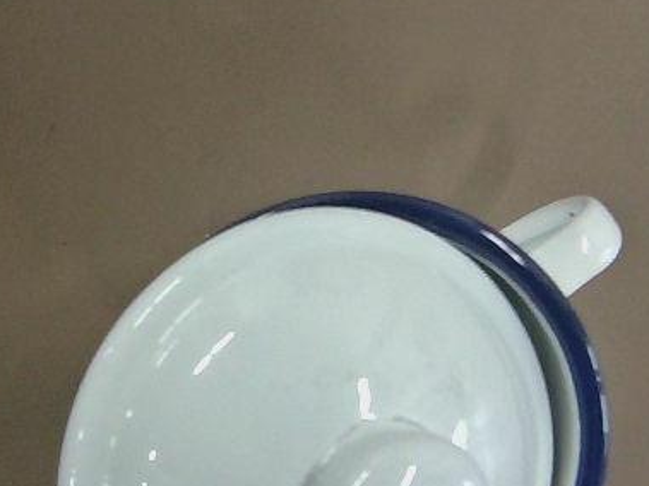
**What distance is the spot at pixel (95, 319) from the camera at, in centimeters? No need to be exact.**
26

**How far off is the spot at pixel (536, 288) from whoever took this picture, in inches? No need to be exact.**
7

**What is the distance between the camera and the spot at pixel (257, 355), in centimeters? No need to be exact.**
14

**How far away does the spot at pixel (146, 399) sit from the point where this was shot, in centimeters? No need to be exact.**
14

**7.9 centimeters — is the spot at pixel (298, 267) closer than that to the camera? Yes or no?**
No.

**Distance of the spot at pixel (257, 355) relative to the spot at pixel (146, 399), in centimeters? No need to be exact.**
2

